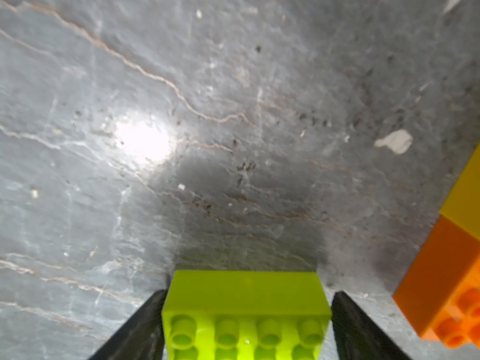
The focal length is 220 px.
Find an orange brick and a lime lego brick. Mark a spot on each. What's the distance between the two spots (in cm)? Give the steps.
Orange brick: at (468, 282), depth ≈ 8.1 cm
Lime lego brick: at (238, 318), depth ≈ 8.0 cm
Gap across the image ≈ 8.8 cm
Depth gap = 8.1 - 8.0 = 0.1 cm
Distance = √(gap across the image² + depth gap²) = √(8.8² + 0.1²) = 8.8 cm
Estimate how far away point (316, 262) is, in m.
0.10
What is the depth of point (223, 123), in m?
0.07
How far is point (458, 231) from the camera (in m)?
0.08
